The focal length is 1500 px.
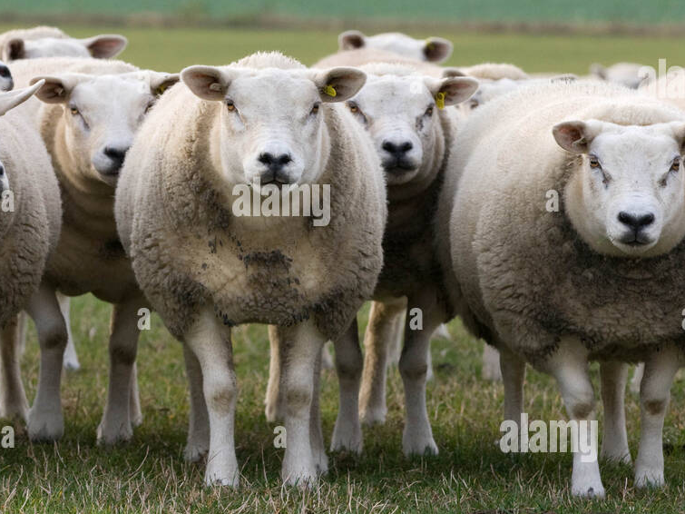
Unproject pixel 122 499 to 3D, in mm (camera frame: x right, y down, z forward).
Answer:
(-875, 963, 5946)

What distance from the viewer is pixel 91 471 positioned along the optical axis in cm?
637

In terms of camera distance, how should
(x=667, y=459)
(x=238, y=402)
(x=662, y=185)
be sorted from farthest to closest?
(x=238, y=402)
(x=667, y=459)
(x=662, y=185)

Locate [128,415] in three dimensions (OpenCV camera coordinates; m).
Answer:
(-1.07, 0.79, 7.46)

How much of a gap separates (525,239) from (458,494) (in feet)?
3.59

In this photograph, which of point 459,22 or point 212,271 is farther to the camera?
point 459,22

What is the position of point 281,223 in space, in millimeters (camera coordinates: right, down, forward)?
(-251, -137, 6209)

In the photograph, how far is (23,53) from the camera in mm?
9206

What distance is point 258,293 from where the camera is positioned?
622cm

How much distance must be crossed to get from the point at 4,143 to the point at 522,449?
9.11 feet

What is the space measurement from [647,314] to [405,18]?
30.9 metres

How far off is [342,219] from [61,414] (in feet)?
6.90

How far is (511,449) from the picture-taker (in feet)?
23.2

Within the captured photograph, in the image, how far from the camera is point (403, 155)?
6.97 meters

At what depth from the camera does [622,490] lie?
6291mm

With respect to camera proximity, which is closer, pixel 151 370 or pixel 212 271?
pixel 212 271

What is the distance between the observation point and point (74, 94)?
23.9ft

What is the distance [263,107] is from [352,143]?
679mm

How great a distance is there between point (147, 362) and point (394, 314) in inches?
79.5

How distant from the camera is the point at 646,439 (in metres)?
6.51

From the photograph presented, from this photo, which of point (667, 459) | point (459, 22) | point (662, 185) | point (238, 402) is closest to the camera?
point (662, 185)

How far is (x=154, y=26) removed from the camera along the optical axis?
35.6m
